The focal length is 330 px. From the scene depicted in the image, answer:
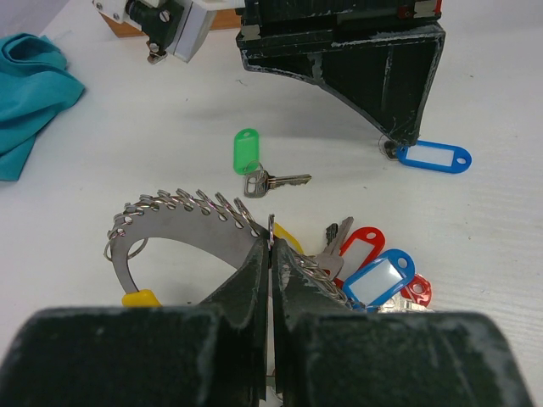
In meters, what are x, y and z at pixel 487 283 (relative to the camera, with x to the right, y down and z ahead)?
(0.117, 0.045, 0.182)

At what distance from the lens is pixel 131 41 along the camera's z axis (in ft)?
1.377

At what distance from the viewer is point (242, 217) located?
142 millimetres

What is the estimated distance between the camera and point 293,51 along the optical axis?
6.45 inches

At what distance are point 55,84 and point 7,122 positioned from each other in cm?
6.3

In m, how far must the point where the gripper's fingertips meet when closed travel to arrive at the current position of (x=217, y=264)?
0.094

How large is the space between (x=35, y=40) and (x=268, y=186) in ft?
1.182

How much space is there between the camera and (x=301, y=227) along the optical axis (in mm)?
229

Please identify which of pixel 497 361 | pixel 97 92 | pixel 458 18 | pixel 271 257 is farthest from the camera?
pixel 97 92

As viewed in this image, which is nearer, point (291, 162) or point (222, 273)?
point (222, 273)

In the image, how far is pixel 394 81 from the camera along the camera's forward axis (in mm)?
180

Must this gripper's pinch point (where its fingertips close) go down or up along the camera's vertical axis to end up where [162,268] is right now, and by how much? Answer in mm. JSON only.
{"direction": "down", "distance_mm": 29}

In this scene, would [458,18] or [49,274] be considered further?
[458,18]

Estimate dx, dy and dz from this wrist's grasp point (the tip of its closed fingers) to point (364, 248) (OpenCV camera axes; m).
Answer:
(0.056, 0.009, 0.054)

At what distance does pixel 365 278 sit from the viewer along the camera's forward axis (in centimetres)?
18.7

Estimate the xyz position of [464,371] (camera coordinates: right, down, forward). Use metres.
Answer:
(0.017, 0.016, 0.030)

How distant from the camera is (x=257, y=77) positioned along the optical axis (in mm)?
321

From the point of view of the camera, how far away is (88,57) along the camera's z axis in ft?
1.407

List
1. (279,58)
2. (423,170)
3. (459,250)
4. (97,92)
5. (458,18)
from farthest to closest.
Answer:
(97,92), (458,18), (423,170), (459,250), (279,58)

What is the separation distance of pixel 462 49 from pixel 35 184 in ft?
1.361

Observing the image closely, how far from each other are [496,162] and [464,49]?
0.377 ft

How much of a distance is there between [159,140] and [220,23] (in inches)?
6.43

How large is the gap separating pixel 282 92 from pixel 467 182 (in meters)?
0.171

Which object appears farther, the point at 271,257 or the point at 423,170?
the point at 423,170

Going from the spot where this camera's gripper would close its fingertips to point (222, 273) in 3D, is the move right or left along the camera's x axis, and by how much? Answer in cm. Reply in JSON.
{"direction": "left", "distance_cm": 3.5}

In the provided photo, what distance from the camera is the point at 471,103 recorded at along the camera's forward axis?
0.243m

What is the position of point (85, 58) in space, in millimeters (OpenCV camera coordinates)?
(-250, -188, 428)
